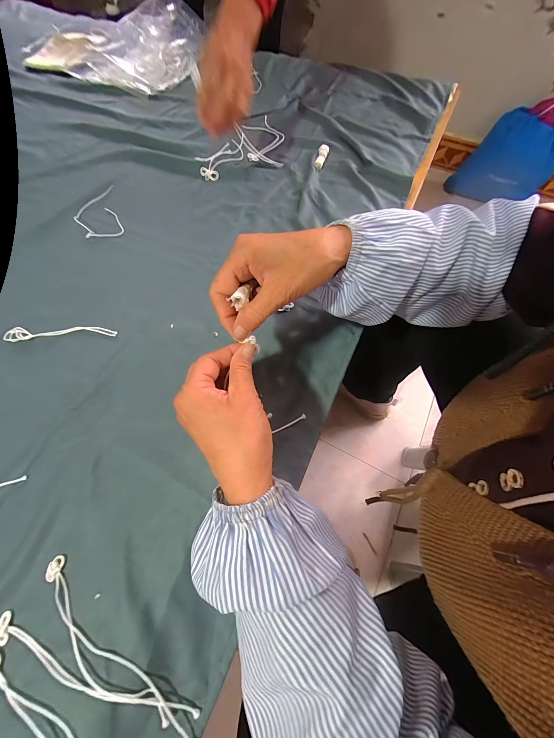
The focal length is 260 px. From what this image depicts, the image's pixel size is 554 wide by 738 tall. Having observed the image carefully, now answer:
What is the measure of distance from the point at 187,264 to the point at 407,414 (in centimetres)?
73.3

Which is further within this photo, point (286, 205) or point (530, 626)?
point (286, 205)

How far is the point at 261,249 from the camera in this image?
0.214 meters

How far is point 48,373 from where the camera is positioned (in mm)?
345

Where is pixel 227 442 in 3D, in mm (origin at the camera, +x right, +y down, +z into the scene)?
(-35, 52, 189)

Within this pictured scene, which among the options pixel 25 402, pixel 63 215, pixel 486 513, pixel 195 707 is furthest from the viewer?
pixel 63 215

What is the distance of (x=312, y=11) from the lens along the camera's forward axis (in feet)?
3.656

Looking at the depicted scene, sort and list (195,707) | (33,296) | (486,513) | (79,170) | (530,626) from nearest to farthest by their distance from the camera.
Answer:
(530,626) < (486,513) < (195,707) < (33,296) < (79,170)

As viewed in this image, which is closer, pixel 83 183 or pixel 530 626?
pixel 530 626

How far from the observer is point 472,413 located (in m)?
0.247

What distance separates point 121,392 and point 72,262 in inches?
10.19

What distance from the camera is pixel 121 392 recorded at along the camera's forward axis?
33.3 cm

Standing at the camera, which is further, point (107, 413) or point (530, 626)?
point (107, 413)

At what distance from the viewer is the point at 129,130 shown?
0.569 meters

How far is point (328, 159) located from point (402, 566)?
35.06 inches

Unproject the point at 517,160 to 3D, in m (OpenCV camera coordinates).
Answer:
(0.968, -0.837, 1.064)

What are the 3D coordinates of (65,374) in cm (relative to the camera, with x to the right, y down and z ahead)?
(-27.6, 0.7, 34.5)

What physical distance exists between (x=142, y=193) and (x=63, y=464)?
48.1 centimetres

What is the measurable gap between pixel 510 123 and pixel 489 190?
0.838 ft

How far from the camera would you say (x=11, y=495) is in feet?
0.957

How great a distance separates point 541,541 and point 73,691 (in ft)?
1.199

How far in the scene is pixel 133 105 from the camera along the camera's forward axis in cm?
61.4

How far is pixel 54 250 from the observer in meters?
0.433
